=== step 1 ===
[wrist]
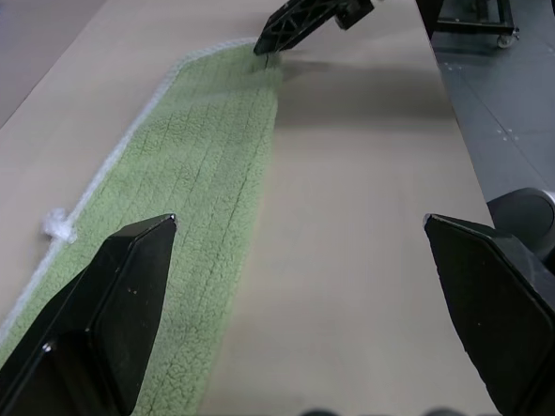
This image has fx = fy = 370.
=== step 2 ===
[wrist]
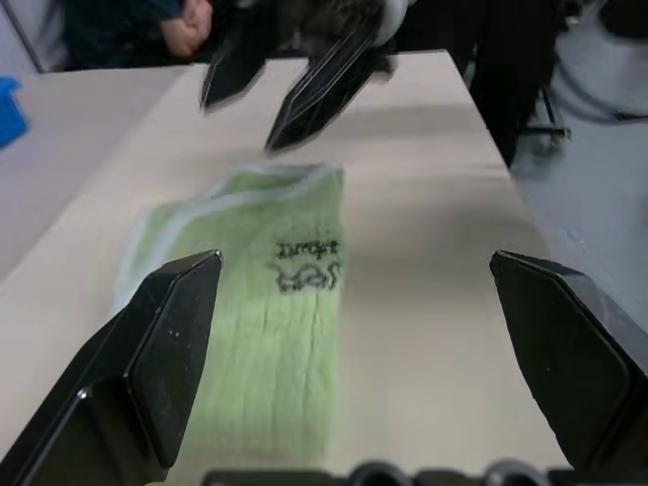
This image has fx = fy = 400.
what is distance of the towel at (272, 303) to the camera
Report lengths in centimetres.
Measured from the camera, the towel at (272, 303) is 23.8cm away.
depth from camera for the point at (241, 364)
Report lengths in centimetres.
The photo places the point at (241, 364) at a depth of 20.8cm.
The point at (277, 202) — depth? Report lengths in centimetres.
In this image, the depth of the point at (277, 202) is roughly 31.1cm.
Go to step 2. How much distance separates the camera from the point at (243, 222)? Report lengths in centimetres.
The distance between the lens and the point at (243, 222) is 29.3cm.
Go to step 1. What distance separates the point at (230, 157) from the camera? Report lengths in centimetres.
The point at (230, 157) is at a depth of 25.8cm.
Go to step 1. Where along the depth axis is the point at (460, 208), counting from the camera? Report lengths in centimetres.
Looking through the camera, the point at (460, 208) is about 22.5cm away.
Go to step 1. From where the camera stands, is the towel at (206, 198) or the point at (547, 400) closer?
Between the point at (547, 400) and the towel at (206, 198), the nearer to the camera turns out to be the point at (547, 400).
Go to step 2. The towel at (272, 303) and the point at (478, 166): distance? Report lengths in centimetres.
The distance of the towel at (272, 303) from the point at (478, 166) is about 21.7cm.
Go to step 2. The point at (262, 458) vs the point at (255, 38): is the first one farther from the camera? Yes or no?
no
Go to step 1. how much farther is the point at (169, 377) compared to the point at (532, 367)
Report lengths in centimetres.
Seen from the camera, the point at (169, 377) lies further off than the point at (532, 367) by about 10.2cm.
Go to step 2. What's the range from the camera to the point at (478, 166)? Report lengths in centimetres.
The estimated depth of the point at (478, 166) from the camera is 34.0cm.
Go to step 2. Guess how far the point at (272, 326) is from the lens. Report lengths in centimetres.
The camera is separated from the point at (272, 326) by 22.6cm.
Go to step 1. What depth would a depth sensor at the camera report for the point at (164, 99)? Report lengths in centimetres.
The point at (164, 99) sits 29.9cm from the camera.
